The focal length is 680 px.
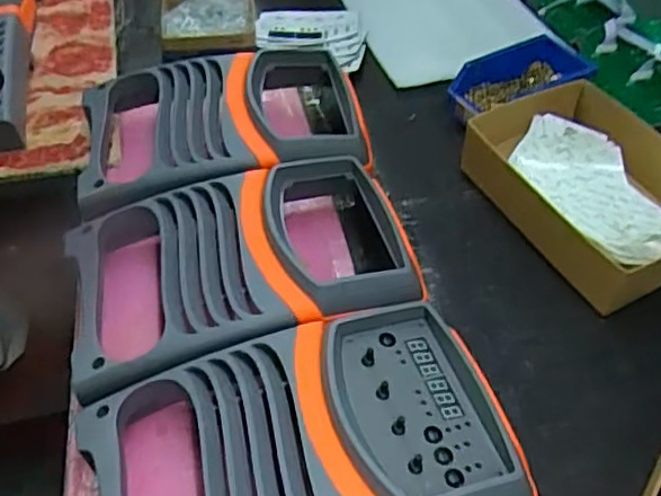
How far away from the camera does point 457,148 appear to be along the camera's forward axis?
2.779ft

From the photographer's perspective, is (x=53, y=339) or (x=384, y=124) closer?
(x=384, y=124)

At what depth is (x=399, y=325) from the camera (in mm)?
582

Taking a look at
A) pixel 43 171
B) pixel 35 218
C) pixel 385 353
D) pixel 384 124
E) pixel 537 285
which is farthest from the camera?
pixel 35 218

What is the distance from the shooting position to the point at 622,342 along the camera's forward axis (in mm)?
661

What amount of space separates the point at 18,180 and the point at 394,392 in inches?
21.46

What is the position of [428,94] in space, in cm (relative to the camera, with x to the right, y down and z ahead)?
(13.6, -21.3, 93.8)

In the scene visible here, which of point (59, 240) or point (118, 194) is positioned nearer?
point (118, 194)

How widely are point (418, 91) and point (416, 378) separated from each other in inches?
20.15

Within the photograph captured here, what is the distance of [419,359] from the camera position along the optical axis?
22.24 inches

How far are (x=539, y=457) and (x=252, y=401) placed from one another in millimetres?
252

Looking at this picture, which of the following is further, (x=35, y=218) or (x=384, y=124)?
(x=35, y=218)

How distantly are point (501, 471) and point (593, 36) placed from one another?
71.2 centimetres

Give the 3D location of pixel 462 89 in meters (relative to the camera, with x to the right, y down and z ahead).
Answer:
(0.176, -0.211, 0.903)

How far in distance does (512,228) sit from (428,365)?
0.896 feet

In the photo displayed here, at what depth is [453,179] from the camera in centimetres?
81.9

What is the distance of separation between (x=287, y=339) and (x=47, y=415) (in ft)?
2.576

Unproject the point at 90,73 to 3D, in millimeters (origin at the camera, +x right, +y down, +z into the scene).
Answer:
(-329, -239, 933)

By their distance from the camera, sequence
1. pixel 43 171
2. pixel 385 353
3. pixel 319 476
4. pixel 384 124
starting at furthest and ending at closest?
pixel 384 124 → pixel 43 171 → pixel 385 353 → pixel 319 476

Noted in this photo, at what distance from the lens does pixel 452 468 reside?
19.62 inches

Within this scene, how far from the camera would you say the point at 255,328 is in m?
0.575

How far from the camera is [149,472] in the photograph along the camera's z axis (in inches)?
22.47

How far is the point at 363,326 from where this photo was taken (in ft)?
1.888
